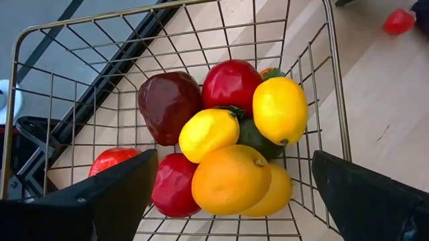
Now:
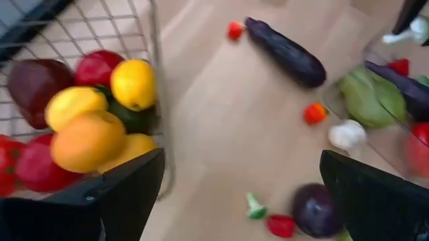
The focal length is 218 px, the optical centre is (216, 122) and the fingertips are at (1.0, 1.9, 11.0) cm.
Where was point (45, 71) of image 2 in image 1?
[175, 87]
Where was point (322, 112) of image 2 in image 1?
out of view
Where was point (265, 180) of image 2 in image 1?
out of view
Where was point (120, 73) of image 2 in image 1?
[266, 97]
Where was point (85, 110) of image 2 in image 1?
[222, 141]
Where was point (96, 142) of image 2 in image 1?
[247, 192]
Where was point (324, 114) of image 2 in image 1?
out of view
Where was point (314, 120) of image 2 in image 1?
out of view
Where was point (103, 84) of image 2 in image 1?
[236, 104]
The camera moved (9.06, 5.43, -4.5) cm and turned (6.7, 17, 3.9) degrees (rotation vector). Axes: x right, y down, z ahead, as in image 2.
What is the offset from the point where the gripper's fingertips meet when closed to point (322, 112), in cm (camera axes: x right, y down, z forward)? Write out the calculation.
Match in image 1: out of view, so can't triangulate
Estimated depth ≈ 31.5 cm
Right of the camera ≈ 15.5 cm
Down from the camera ≈ -1.6 cm
Offset = (right, down, depth) − fingertips = (15.5, -1.6, 31.5) − (1.0, 1.9, 11.0) = (14.5, -3.5, 20.5) cm
Would closing now pinch that exact spot? no
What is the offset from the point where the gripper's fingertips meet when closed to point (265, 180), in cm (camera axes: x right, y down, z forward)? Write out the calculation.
Match in image 1: out of view, so can't triangulate
Estimated depth ≈ 31.4 cm
Right of the camera = (x − centre x) × depth / focal length = (265 − 216) × 31.4 / 218 = 7.1 cm
Down from the camera = (y − centre y) × depth / focal length = (180 − 122) × 31.4 / 218 = 8.4 cm
Offset = (right, down, depth) − fingertips = (7.1, 8.4, 31.4) − (1.0, 1.9, 11.0) = (6.1, 6.5, 20.4) cm
Would closing now pinch that exact spot? no
